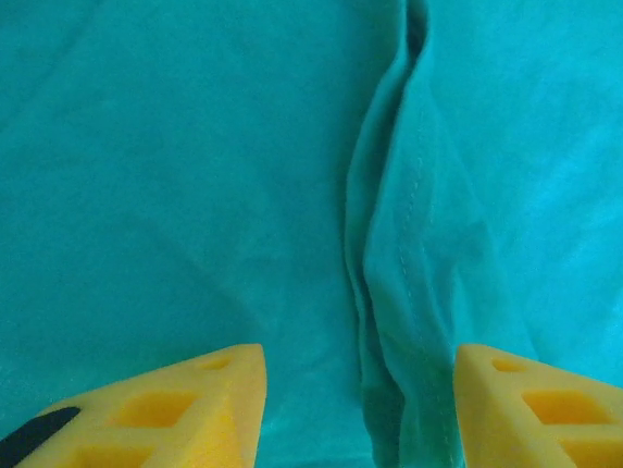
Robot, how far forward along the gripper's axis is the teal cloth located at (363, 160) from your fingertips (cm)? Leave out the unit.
3.4
